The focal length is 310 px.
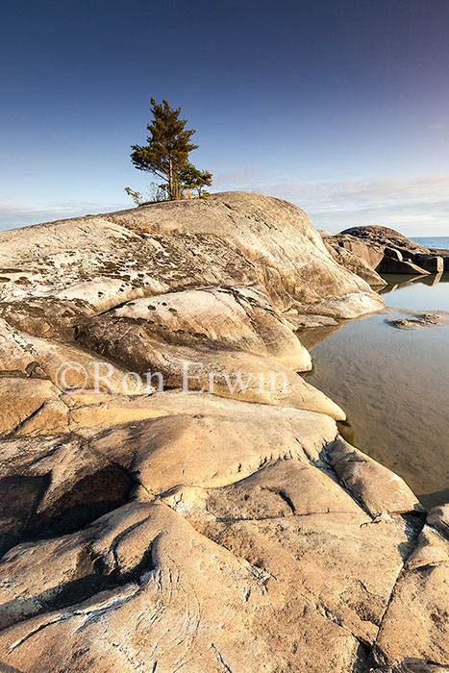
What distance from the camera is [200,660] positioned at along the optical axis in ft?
8.67

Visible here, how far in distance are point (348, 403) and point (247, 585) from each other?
7902 mm

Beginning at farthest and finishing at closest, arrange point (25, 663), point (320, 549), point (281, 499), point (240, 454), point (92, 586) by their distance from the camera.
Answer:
point (240, 454), point (281, 499), point (320, 549), point (92, 586), point (25, 663)

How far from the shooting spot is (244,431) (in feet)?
21.4

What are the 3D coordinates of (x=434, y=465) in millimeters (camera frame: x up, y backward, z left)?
(-3159, -7453, -5120)

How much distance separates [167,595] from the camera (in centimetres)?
305

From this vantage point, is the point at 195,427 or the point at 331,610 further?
the point at 195,427

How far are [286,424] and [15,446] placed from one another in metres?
5.60

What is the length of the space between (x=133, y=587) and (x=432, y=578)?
3.60 metres

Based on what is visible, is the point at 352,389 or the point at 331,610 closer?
the point at 331,610

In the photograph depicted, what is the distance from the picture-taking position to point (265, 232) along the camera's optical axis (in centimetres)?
2080

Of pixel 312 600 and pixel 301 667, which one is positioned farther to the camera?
pixel 312 600

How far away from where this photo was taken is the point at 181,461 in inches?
210

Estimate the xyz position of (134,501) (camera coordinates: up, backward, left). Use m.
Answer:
(-2.45, -4.53, 1.34)

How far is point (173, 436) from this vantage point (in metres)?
5.84

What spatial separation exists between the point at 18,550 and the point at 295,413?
6.11m

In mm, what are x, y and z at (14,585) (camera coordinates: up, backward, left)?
(-2648, -3250, 2233)

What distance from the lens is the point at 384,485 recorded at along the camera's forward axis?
5.49 m

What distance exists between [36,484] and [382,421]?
8927mm

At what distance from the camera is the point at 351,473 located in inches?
226

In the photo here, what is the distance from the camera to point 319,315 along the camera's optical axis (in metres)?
19.6

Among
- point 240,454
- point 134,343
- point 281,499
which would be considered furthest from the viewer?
point 134,343

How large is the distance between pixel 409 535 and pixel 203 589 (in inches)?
132
